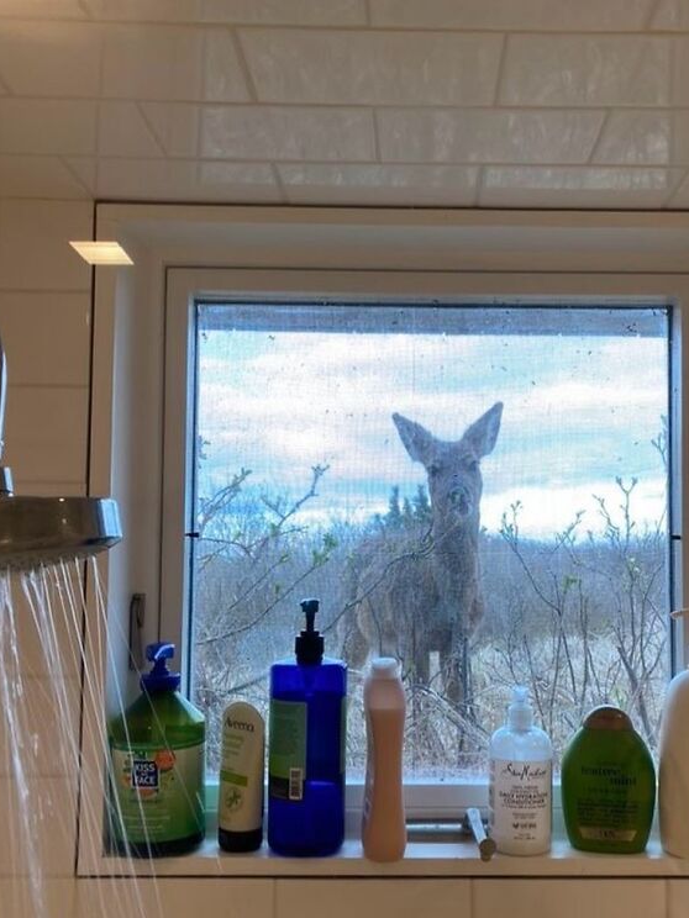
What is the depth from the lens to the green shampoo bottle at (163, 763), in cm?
91.3
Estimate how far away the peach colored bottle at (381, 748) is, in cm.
91.1
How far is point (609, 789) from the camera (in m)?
0.938
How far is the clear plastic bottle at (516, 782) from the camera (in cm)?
93.9
